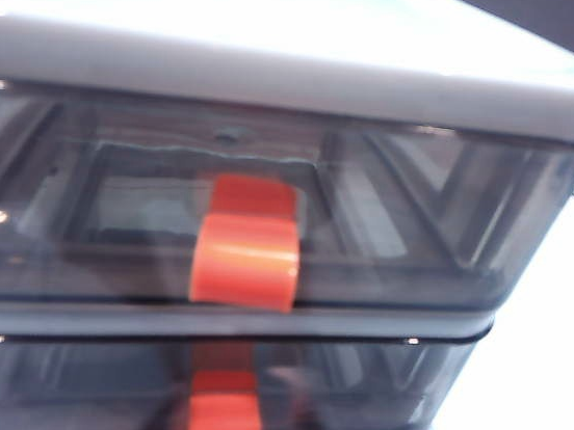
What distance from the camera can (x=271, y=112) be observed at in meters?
0.080

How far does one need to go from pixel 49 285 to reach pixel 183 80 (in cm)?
5.1

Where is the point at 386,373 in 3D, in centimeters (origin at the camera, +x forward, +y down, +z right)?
(12.6, 4.3, 2.7)

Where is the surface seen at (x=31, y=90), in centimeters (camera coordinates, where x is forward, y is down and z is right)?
(7.5, -2.0, -4.0)

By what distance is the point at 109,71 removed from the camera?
2.90 inches

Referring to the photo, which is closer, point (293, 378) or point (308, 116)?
point (308, 116)

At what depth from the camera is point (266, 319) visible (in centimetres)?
10.7

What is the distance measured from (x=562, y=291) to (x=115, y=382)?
29.9cm

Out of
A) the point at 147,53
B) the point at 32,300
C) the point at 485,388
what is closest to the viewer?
the point at 147,53

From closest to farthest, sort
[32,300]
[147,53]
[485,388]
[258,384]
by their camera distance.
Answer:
1. [147,53]
2. [32,300]
3. [258,384]
4. [485,388]

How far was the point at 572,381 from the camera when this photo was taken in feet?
0.801

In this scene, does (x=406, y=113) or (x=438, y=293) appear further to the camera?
(x=438, y=293)

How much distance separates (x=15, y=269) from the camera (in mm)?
92

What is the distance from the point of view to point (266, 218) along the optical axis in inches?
3.35

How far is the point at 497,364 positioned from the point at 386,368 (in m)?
0.152

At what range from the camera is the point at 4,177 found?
0.276 feet

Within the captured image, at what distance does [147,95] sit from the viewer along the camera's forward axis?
76mm

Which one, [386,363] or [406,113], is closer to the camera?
[406,113]

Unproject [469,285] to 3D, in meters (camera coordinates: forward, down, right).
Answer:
(0.111, 0.017, 0.043)

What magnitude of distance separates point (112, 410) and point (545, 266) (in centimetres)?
31.4

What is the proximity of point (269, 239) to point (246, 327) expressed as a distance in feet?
0.111

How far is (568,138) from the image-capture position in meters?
0.091
